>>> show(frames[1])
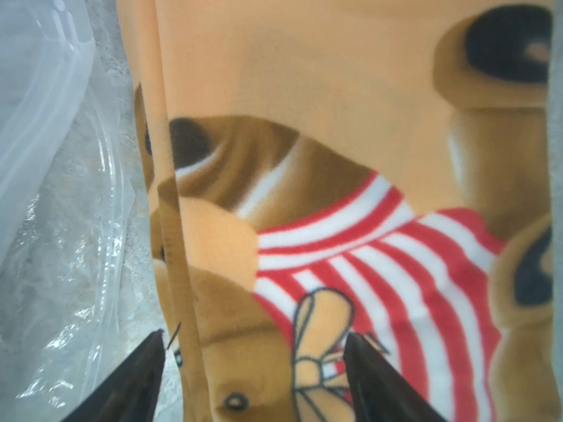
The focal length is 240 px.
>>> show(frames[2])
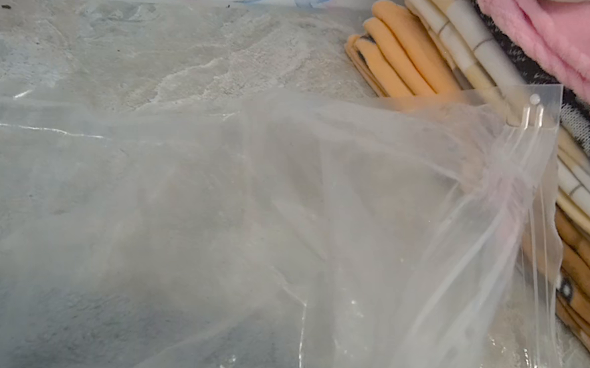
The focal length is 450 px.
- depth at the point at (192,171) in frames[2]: 364 mm
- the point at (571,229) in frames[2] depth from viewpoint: 360 mm
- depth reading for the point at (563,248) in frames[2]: 360 mm
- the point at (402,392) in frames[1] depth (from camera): 69 mm
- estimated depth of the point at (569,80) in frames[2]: 357 mm
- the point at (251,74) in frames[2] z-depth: 461 mm
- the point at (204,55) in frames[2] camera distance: 462 mm
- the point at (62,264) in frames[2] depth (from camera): 297 mm
